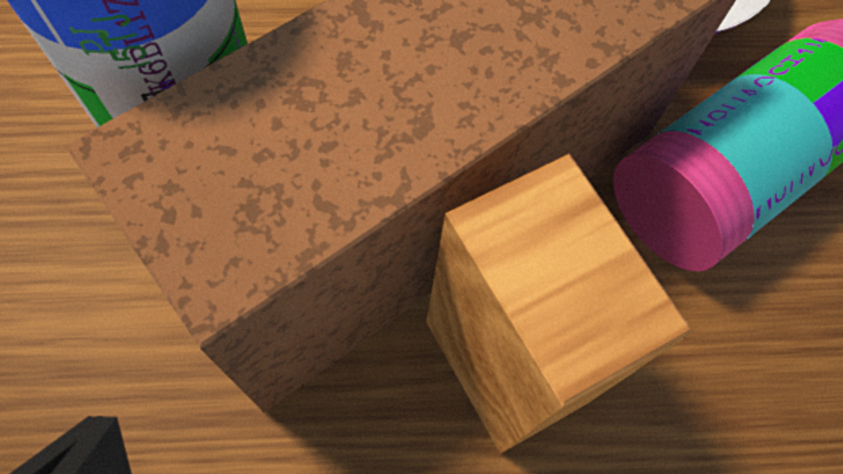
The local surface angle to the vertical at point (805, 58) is 63 degrees.
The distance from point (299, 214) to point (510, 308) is 2.1 in.
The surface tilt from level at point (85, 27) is 90 degrees.
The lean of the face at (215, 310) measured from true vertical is 90 degrees.
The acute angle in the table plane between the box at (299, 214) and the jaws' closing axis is 39 degrees.
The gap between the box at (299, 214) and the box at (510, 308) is 0.3 in.
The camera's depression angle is 67 degrees.
